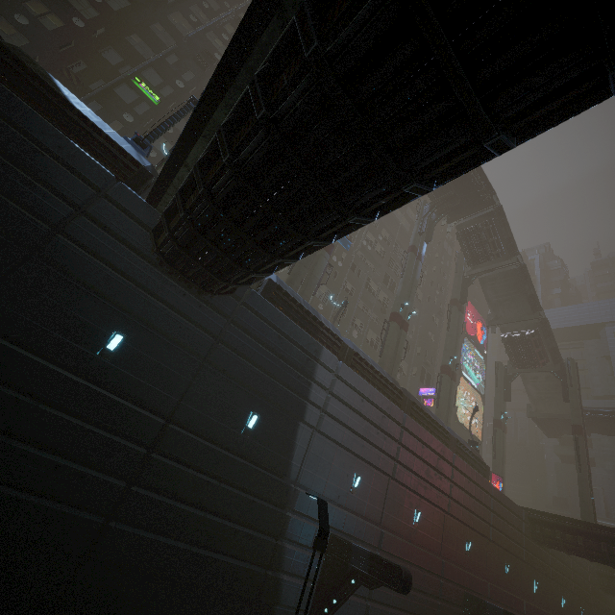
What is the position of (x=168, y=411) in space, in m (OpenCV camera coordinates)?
(-4.64, 3.49, 10.28)

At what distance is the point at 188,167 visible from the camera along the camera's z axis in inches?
368

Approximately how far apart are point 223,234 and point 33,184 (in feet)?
20.1

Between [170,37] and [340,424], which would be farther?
[170,37]

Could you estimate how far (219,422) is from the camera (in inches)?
445

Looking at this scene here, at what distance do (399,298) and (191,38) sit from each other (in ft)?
94.7

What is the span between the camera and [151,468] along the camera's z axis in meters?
9.45

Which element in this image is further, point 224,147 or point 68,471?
point 68,471

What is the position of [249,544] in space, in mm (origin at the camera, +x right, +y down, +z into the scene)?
(-2052, 8359, 10852)

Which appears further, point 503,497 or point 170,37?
point 170,37

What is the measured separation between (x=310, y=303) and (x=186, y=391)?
18416 mm

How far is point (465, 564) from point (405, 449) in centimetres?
903

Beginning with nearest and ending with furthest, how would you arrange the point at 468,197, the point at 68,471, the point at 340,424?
the point at 68,471, the point at 340,424, the point at 468,197

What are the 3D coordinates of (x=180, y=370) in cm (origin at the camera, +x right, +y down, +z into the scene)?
(-447, 221, 1079)

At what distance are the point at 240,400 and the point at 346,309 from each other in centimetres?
2327

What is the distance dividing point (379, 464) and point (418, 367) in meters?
24.6

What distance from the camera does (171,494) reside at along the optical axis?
969 centimetres

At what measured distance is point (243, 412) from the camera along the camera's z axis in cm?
1197

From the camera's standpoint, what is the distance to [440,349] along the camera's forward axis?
49.5 metres

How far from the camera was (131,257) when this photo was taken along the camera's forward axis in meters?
10.3

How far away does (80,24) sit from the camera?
20.5 meters

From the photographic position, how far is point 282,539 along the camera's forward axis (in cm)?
1188

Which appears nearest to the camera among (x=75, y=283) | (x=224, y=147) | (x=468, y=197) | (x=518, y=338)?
(x=224, y=147)
